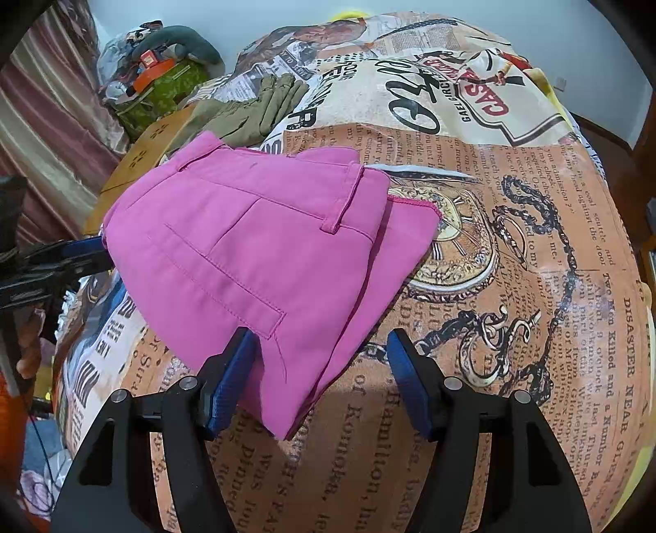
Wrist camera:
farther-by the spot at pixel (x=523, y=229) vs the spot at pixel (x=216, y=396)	11 centimetres
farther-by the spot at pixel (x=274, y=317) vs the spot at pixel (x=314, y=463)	3 centimetres
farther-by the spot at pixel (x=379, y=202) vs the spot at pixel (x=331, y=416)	4 centimetres
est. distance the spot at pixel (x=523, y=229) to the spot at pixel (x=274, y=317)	22 centimetres
